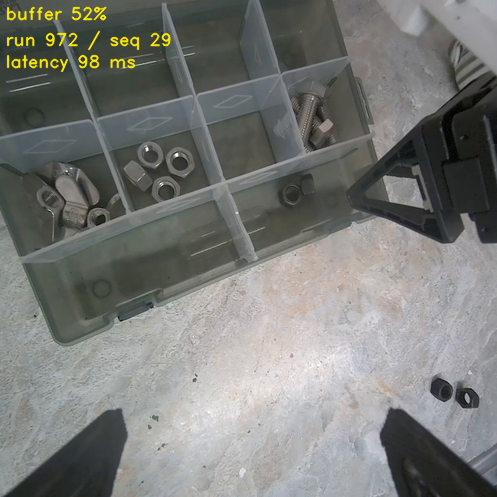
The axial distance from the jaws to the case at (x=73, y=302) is 135 millimeters.
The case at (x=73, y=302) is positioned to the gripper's left.
